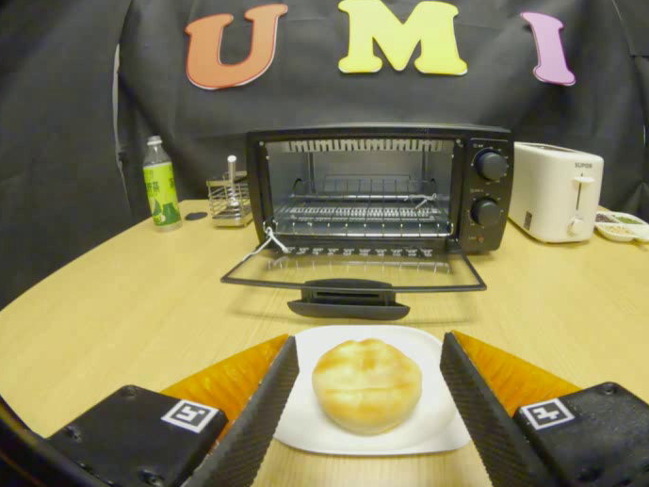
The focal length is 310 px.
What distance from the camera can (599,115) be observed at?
1.905 ft

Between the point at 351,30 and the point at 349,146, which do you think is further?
the point at 351,30

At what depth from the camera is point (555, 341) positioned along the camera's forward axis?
20.9 cm

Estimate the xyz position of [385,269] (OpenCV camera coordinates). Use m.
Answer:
(0.075, 0.038, 0.376)

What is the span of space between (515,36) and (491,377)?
3.224ft

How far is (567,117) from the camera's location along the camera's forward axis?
612 mm

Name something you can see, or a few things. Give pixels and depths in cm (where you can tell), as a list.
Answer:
- white square plate [420, 434]: 15.4 cm
- bottle [162, 186]: 52.6 cm
- small shallow dish [626, 228]: 36.5 cm
- black oven [381, 187]: 56.6 cm
- small wire holder [229, 201]
- white toaster [557, 193]: 35.1 cm

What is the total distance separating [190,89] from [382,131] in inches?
26.88

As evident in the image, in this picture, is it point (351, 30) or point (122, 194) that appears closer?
point (351, 30)

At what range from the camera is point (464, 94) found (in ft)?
2.103

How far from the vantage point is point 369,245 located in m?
0.373

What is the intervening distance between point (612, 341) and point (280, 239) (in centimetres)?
40.8

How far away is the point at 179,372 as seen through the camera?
22.4 cm

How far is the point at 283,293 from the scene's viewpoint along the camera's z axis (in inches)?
13.51

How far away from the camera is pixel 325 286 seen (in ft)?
0.885

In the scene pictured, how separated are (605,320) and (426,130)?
0.318 metres

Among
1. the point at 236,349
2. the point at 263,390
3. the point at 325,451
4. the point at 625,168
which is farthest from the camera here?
the point at 625,168

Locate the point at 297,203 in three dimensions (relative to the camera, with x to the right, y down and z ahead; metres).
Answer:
(-0.045, -0.073, 0.495)
